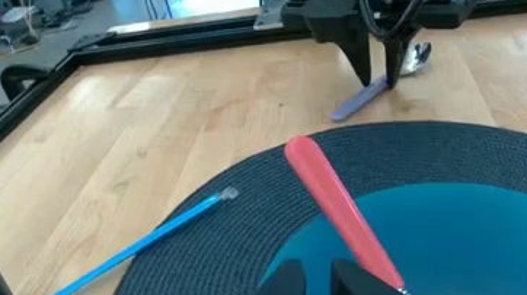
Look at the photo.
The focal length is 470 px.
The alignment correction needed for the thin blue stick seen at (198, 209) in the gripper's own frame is 66 millimeters to the left and 83 millimeters down.
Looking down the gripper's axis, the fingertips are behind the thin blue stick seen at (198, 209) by 246 millimeters.
